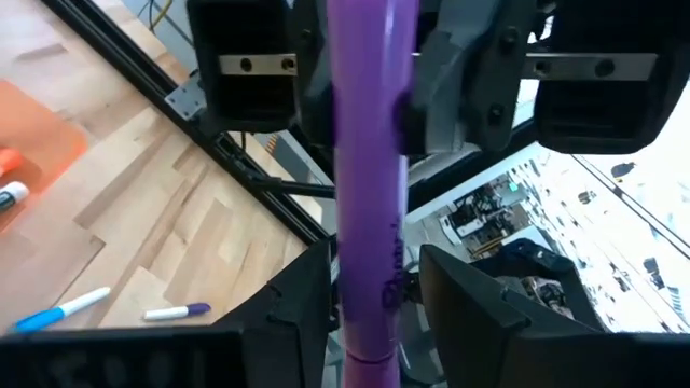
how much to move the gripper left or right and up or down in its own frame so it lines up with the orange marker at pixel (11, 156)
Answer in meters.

0.349 meters left / 0.025 meters down

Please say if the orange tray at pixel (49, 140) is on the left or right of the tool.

left

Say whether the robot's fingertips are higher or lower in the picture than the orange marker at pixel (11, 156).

lower

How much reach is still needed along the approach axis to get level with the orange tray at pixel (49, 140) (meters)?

0.257 meters

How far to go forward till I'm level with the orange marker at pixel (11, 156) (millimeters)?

242 millimeters

